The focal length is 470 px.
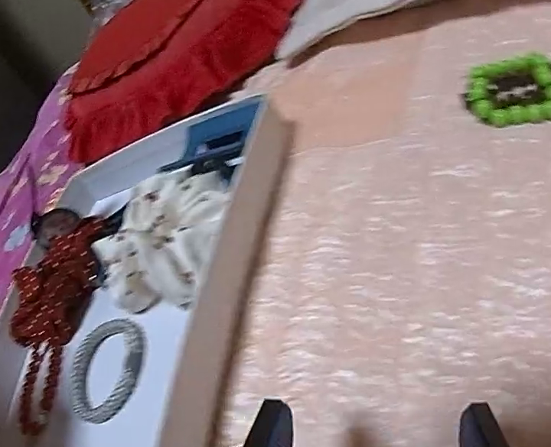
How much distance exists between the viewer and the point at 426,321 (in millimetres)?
167

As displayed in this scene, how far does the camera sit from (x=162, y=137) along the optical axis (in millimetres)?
325

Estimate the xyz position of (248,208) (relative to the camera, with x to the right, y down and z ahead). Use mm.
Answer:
(-14, -7, 236)

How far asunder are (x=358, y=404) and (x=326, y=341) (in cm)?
3.2

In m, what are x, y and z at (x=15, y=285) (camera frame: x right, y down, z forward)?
(-0.202, 0.039, 0.318)

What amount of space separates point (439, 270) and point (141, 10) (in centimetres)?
42.5

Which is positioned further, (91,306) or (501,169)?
(91,306)

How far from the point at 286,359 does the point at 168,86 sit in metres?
0.268

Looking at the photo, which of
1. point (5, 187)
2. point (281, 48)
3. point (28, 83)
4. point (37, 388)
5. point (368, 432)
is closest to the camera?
point (368, 432)

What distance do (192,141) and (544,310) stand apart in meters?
0.234

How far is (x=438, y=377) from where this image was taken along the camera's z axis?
5.91 inches

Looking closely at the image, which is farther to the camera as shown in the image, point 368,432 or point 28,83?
point 28,83

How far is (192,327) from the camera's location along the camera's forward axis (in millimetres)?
184

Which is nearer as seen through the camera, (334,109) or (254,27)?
(334,109)

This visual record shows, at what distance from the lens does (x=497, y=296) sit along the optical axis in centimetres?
15.9

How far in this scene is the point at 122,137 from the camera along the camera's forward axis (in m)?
0.393

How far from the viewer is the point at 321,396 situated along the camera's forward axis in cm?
16.9

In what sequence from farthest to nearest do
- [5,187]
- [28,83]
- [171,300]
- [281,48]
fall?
[28,83], [5,187], [281,48], [171,300]

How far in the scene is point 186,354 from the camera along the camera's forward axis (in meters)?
0.177

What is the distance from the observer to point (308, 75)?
1.104ft

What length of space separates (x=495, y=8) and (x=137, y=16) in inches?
13.59

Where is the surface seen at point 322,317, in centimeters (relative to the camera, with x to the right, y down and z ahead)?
(1.9, 3.9, 19.3)

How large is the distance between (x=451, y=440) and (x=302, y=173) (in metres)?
0.169
